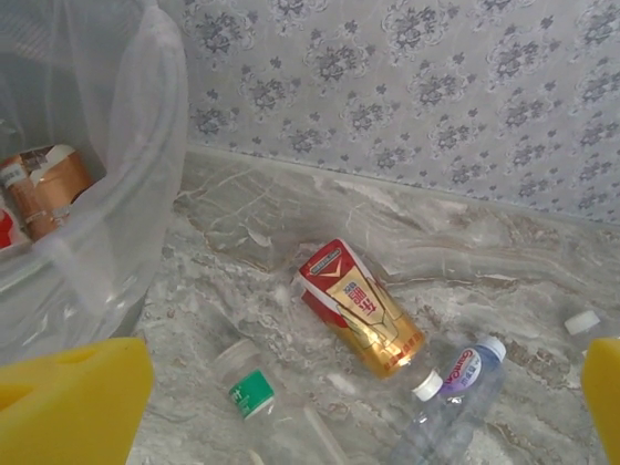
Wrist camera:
What planar nudge makes the fingers point straight at the bottle located at (436, 437)?
A) left: 7.6 cm / down: 34.5 cm B) right: 7.6 cm / up: 34.5 cm C) right: 7.6 cm / down: 34.5 cm D) left: 7.6 cm / up: 34.5 cm

C

Teleop check — nudging the hand 17 cm forward, would it still be short of the bottle located at (436, 437)?
A) No B) Yes

B

